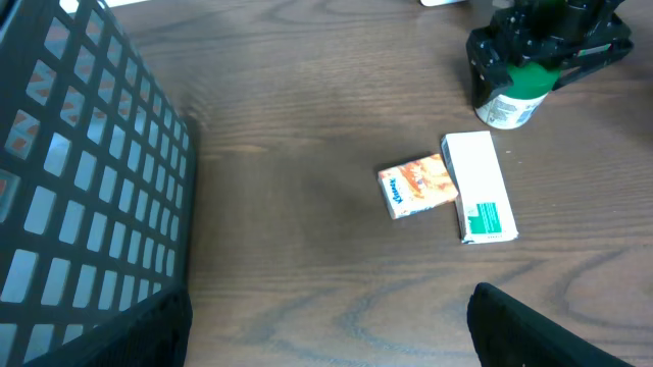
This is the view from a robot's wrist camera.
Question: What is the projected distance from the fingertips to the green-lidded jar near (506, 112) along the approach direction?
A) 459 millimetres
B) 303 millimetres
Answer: B)

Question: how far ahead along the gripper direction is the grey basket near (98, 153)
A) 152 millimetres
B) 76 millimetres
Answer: A)

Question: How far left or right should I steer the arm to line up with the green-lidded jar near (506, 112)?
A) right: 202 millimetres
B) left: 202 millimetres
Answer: A)

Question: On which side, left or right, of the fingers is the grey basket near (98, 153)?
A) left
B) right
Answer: A)

